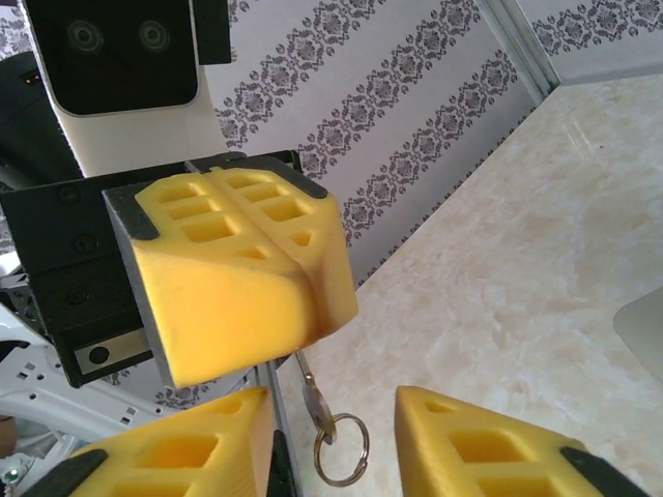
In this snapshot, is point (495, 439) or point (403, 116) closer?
point (495, 439)

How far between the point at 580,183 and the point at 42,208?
0.560 m

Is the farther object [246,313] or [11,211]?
[11,211]

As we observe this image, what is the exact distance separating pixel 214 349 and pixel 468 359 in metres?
0.413

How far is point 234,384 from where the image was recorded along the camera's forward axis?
78.6 centimetres

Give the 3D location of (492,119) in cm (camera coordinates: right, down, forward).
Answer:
(30.7, -25.5, 77.5)

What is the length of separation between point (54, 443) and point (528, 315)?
62.5cm

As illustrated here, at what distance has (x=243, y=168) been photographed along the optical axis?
0.402ft

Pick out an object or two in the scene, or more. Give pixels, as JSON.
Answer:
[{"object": "key", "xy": [308, 393]}]

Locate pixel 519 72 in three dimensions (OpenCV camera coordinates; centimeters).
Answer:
(35.3, -33.9, 76.0)

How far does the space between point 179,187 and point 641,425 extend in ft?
1.159

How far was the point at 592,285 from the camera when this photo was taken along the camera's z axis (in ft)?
1.304

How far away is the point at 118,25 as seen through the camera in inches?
4.59

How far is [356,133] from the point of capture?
2.362ft

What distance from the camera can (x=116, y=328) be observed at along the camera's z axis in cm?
13.6

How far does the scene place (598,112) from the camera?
576 mm

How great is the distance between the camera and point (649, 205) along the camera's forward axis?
41.3 centimetres

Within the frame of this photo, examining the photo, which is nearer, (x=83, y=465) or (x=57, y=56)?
(x=83, y=465)
